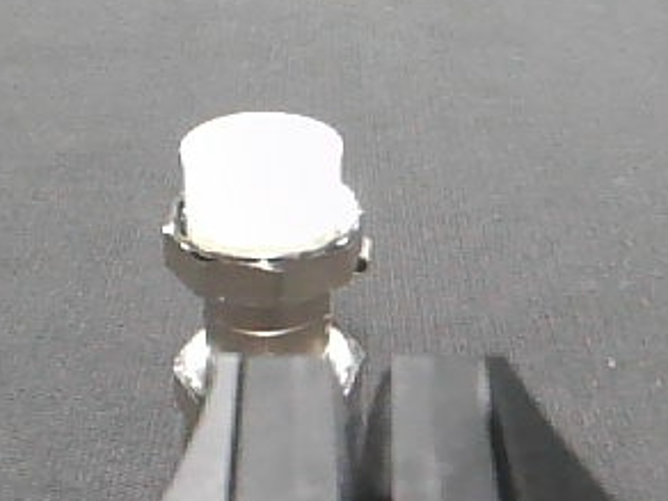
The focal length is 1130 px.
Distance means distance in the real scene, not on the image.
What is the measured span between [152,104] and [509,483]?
47.7 cm

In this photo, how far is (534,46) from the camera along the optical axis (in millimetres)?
626

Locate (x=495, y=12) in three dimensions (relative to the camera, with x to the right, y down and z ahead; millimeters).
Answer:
(98, -144, 673)

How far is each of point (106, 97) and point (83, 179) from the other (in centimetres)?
8.6

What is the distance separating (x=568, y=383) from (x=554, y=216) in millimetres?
110

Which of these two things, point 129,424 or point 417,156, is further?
point 417,156

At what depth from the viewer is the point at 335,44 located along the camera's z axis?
62.0 cm

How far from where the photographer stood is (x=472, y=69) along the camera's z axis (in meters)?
0.595

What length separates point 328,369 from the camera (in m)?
0.105

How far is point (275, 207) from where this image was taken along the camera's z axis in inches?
10.50

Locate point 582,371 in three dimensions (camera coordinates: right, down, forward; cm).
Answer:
(7.9, 3.8, 36.5)

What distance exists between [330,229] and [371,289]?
0.139m

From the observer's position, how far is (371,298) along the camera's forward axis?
0.404 m

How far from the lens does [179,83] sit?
570 millimetres

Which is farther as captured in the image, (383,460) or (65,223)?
(65,223)

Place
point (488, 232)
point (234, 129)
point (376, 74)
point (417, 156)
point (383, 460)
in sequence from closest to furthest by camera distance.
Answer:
point (383, 460)
point (234, 129)
point (488, 232)
point (417, 156)
point (376, 74)

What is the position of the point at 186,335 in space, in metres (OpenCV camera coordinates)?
(-0.050, 0.028, 0.389)

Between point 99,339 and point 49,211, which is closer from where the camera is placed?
point 99,339

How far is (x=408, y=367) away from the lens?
10.5 centimetres

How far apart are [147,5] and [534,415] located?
601 millimetres

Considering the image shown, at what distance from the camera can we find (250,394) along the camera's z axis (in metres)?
0.102

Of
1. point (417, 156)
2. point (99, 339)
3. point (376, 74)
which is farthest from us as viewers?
point (376, 74)

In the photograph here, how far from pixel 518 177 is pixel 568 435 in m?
0.168
